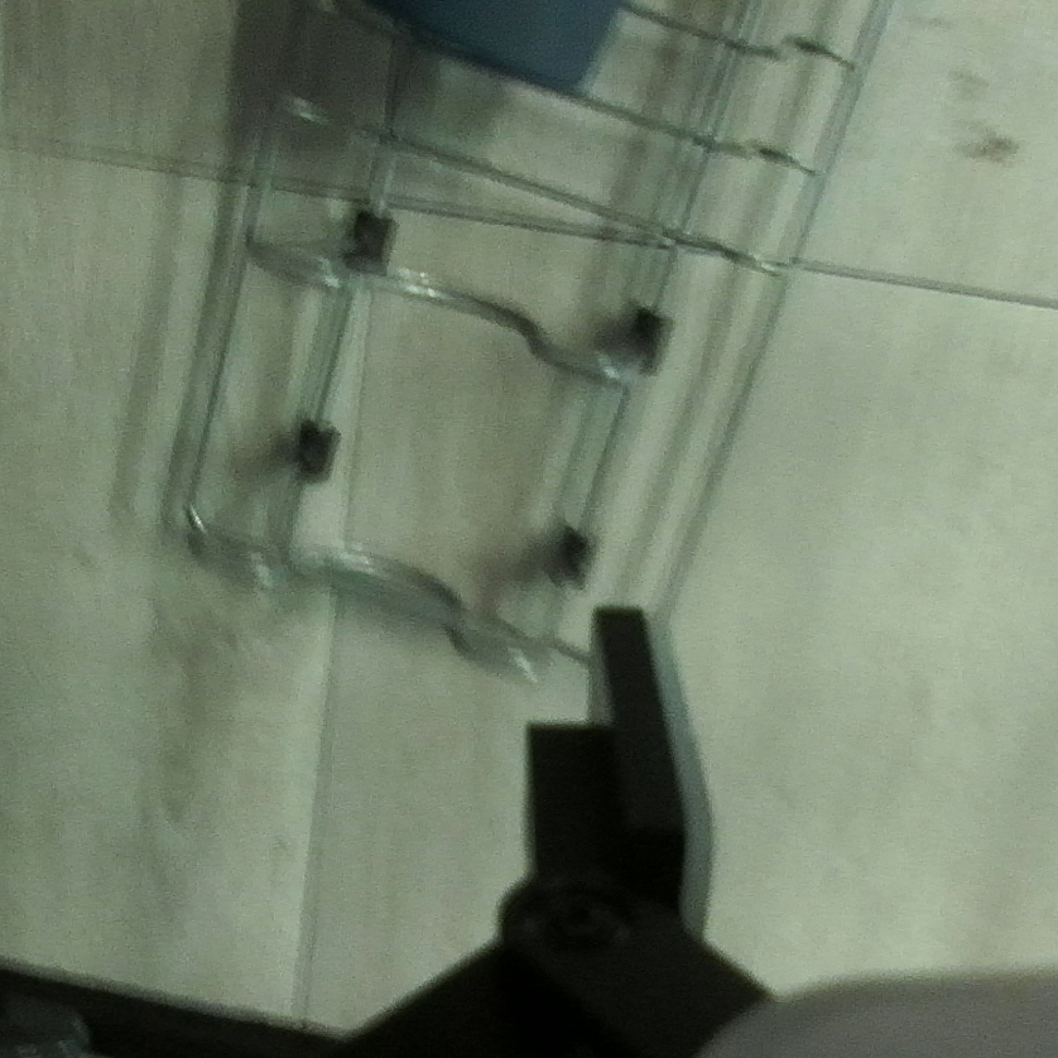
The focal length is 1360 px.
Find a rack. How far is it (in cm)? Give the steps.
Pixel: (243, 479)
Opposite edges: (242, 175), (759, 353)
Span in pixels = √((759 − 242)² + (353 − 175)²) = 547 px
Real span ≈ 18.0 cm
Distance = focal length × real span ÷ span in pixels = 1360 × 18.0 ÷ 547 = 44.8 cm
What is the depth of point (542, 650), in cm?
48.6
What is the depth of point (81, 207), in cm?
45.6
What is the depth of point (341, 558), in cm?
48.4
